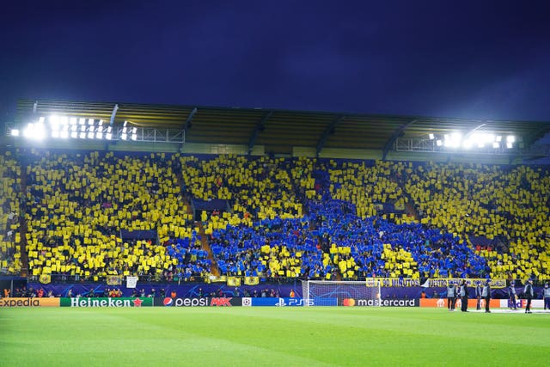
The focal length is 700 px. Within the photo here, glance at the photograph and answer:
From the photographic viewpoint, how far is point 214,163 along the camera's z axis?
5625cm

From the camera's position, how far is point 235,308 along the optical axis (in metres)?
37.0

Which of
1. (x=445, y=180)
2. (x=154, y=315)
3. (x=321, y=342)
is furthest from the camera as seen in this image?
(x=445, y=180)

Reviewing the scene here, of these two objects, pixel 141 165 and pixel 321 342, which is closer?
pixel 321 342

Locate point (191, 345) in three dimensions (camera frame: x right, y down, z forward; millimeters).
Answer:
(-1675, 3229, 13945)

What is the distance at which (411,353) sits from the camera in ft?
41.6

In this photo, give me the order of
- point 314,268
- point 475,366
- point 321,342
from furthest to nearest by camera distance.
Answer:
point 314,268 > point 321,342 > point 475,366

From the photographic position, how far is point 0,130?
164 feet

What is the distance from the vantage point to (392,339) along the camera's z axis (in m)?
15.7

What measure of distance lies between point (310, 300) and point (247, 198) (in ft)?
40.7

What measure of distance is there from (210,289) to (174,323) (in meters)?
21.7

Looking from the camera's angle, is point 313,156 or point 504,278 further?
point 313,156

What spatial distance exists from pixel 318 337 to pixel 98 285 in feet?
91.0

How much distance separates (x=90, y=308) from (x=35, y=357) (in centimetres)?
2707

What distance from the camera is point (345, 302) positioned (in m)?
44.7

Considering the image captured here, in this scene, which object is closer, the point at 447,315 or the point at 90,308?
the point at 447,315

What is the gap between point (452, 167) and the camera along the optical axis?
60688mm

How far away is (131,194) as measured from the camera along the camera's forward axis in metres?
51.8

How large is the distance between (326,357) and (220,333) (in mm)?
6202

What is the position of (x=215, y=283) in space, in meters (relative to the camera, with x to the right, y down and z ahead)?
(-3.71, 6.19, 43.34)

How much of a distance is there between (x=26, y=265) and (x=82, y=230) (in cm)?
467

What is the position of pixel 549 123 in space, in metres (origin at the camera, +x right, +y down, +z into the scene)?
(22.55, -4.94, 57.31)

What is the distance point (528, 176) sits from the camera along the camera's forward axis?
6122cm
